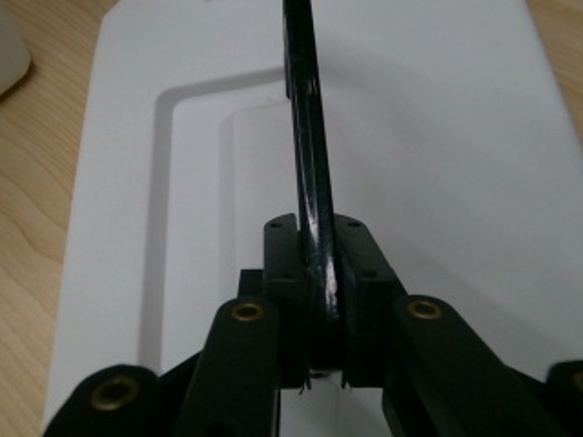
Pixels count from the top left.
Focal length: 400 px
Q1. What distance is the spot at pixel (274, 208) from the camera at? Tell me briefly.
A1. 6.2 inches, roughly.

Q2. What distance is the spot at pixel (112, 81) from the camera at? Tell me briefly.
A2. 7.5 inches, roughly.

Q3. What distance is the spot at pixel (230, 354) from the camera at? Tell me briefly.
A3. 2.4 inches, roughly.

Q4. What distance is the spot at pixel (274, 337) from the camera at? Tell me briefly.
A4. 2.5 inches, roughly.

Q5. What distance is the spot at pixel (24, 346) from the camera at? Tell me briefly.
A5. 6.3 inches, roughly.

Q6. What distance is the spot at pixel (552, 319) from the camera at? Tell me briefly.
A6. 5.1 inches, roughly.

Q7. Find the depth of the spot at pixel (31, 270). Tell me briefly.
A7. It's about 6.7 inches away.

Q8. Please determine how far apart the spot at pixel (24, 346) and the spot at pixel (112, 81) are. Tell me briefly.
A8. Estimated: 5.0 inches.

